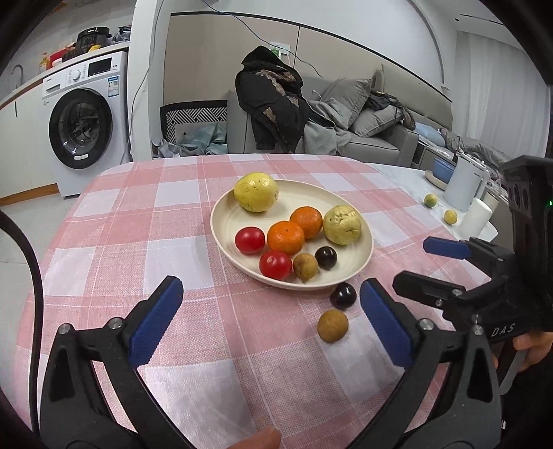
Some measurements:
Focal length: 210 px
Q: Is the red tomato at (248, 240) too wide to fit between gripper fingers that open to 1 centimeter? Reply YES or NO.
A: YES
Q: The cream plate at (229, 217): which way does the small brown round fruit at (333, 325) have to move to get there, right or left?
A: left
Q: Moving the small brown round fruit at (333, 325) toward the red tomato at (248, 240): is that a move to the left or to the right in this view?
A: left
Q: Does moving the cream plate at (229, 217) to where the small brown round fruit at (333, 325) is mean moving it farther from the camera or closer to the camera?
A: closer
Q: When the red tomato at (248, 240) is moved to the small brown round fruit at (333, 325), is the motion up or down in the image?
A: down
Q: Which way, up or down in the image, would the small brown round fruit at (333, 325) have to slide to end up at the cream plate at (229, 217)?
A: up
